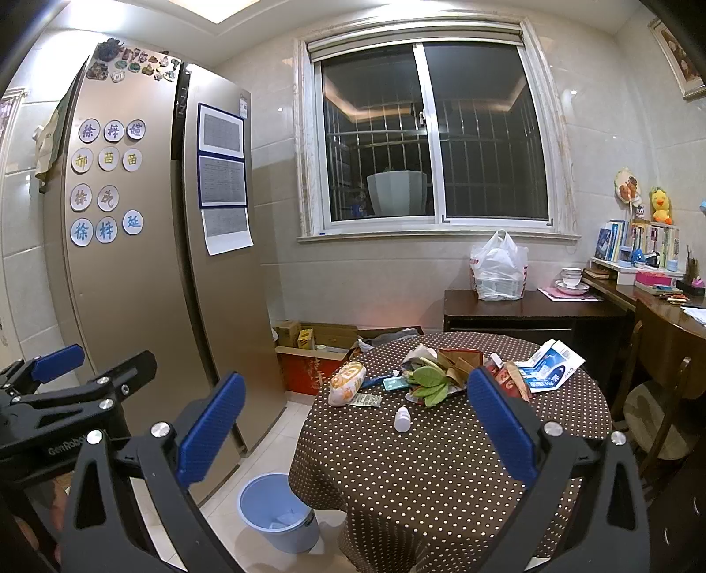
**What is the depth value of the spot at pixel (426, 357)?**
I'd say 47.0 cm.

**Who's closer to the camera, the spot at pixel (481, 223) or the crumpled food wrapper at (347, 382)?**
Should be the crumpled food wrapper at (347, 382).

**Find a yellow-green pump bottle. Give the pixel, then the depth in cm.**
I don't see any yellow-green pump bottle in this image.

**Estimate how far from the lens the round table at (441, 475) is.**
It's about 27.2 cm away.

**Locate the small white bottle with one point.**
(403, 418)

